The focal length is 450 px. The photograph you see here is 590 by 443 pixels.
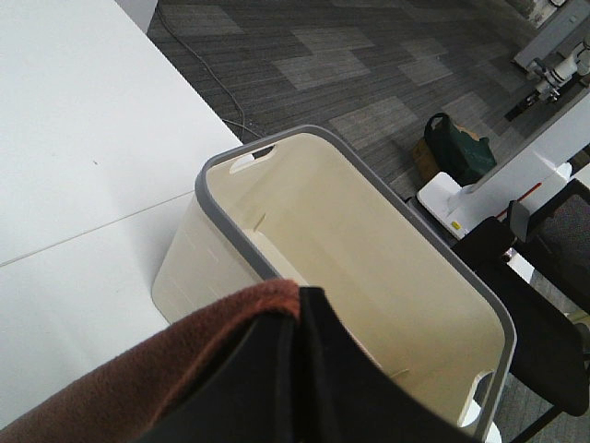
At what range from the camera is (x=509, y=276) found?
157.9 cm

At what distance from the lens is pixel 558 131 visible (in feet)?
6.144

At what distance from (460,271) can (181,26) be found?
7.430 feet

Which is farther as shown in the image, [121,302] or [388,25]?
[388,25]

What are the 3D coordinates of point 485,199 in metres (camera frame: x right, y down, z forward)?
(0.882, -0.007, 2.103)

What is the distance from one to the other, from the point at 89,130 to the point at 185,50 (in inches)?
69.58

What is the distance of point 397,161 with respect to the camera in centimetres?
267.9

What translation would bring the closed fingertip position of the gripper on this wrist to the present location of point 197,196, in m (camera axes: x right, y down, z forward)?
(-0.090, -0.037, 0.309)

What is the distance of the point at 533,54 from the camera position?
5330 mm

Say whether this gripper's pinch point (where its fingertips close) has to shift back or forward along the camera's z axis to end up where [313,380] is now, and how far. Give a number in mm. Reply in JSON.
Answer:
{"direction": "back", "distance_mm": 42}

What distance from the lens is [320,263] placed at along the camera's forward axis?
0.677m

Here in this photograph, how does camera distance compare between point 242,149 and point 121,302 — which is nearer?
point 242,149

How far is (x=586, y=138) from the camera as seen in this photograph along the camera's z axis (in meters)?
1.830

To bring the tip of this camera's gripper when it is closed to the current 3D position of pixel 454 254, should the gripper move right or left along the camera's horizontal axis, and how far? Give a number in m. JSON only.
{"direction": "right", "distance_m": 0.199}

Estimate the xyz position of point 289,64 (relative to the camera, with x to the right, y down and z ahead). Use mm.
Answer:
(-26, -830, 2760)

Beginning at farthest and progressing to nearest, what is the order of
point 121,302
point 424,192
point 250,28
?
point 250,28 → point 424,192 → point 121,302

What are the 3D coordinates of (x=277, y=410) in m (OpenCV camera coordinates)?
(-0.002, 0.030, 0.067)

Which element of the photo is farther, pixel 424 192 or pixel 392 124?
pixel 392 124

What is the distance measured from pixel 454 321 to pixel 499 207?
1.673 meters

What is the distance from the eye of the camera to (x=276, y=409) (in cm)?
6.7

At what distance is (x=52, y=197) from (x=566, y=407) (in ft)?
4.825

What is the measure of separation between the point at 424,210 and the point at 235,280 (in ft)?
6.038

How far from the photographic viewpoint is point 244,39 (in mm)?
2685

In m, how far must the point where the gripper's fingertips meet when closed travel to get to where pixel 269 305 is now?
0.020

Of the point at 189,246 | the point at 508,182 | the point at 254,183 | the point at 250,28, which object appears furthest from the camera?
the point at 250,28

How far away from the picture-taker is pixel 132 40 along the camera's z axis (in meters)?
0.880

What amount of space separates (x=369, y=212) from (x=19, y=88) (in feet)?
1.742
